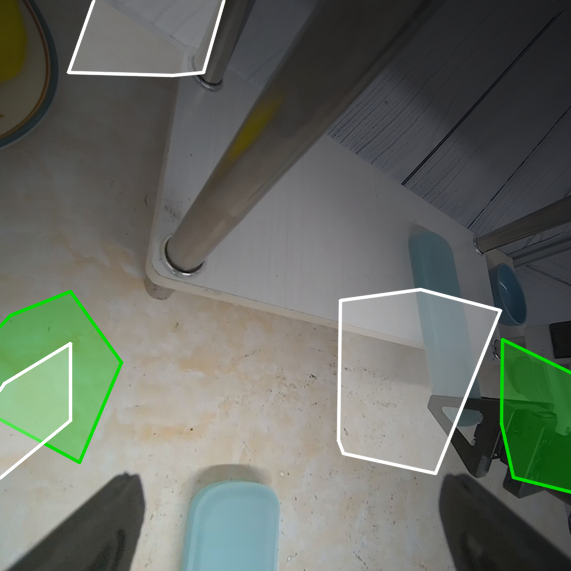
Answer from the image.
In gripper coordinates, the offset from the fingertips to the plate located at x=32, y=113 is eighteen centimetres left, ten centimetres up and twenty centimetres forward.
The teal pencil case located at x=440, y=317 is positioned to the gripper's right.
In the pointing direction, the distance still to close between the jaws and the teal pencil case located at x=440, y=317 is twenty-five centimetres.
